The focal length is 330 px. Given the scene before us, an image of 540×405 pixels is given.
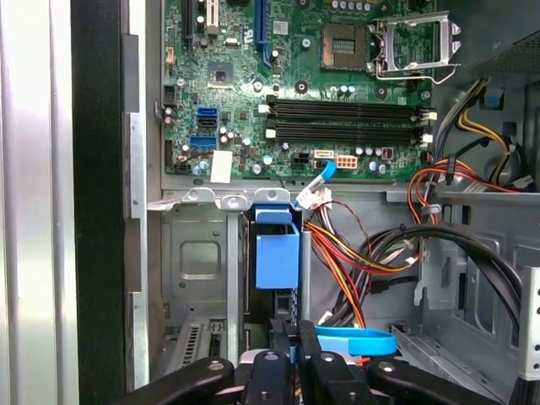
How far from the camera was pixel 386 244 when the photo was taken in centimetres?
28.2

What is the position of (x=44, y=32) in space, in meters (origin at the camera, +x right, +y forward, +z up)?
(-0.197, 0.288, 0.153)

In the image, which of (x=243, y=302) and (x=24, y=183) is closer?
(x=243, y=302)

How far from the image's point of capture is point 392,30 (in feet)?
0.996

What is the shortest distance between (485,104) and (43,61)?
420 millimetres

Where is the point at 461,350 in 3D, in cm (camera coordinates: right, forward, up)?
(16.0, 27.7, -12.1)

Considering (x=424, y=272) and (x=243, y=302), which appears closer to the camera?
(x=243, y=302)

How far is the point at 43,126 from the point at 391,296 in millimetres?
366

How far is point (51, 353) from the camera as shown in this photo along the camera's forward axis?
30.6 cm

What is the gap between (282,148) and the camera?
29.5 centimetres

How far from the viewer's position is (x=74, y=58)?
130mm

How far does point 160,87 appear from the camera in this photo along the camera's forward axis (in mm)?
283

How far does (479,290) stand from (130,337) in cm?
31.3

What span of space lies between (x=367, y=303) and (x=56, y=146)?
1.083 ft

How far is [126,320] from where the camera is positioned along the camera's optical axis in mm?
141

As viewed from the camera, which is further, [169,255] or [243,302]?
[169,255]

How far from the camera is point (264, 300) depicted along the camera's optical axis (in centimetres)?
16.6
